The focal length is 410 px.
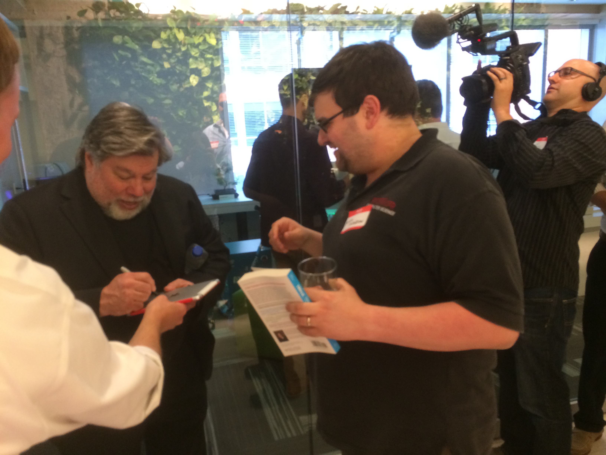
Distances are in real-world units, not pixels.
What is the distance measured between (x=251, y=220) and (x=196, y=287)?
0.88m

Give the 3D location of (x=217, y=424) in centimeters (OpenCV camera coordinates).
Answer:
(-45, 104, 218)

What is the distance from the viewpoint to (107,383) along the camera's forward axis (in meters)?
0.63

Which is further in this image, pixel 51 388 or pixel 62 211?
pixel 62 211

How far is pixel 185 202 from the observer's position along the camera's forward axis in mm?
1620

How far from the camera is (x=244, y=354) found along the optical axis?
2.27m

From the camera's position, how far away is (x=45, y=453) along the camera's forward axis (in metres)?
1.94

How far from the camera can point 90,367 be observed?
1.96 feet

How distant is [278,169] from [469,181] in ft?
4.36

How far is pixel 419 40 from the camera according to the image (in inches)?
75.9

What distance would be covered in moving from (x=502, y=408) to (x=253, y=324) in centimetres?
128

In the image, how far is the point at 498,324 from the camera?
0.84 m

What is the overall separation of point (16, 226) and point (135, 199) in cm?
36

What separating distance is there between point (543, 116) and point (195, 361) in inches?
72.4

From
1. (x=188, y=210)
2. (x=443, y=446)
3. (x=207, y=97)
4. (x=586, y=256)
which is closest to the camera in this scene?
(x=443, y=446)

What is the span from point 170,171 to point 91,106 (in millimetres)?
439

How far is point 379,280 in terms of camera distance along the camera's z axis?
38.2 inches

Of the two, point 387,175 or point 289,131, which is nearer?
point 387,175

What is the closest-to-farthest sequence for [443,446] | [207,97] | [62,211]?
[443,446]
[62,211]
[207,97]

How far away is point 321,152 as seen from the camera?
210cm

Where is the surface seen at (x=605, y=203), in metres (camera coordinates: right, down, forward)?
(1.41, -0.11, 1.92)

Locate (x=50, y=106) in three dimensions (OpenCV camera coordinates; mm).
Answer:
(-1089, -519, 1782)

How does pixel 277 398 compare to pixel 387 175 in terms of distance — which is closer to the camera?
pixel 387 175
